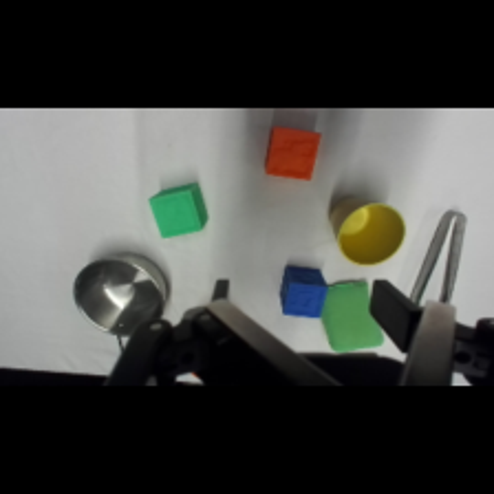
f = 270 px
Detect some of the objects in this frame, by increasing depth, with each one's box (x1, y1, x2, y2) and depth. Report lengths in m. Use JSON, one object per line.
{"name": "red cube", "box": [267, 128, 322, 181], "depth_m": 0.317}
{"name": "green cube", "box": [150, 183, 207, 238], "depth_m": 0.345}
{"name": "yellow cup", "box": [331, 198, 406, 265], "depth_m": 0.385}
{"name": "blue cube", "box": [280, 267, 329, 318], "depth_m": 0.390}
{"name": "metal tongs", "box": [410, 210, 468, 304], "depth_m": 0.402}
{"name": "green sponge", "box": [322, 282, 384, 353], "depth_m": 0.405}
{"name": "metal bowl", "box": [73, 254, 168, 337], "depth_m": 0.448}

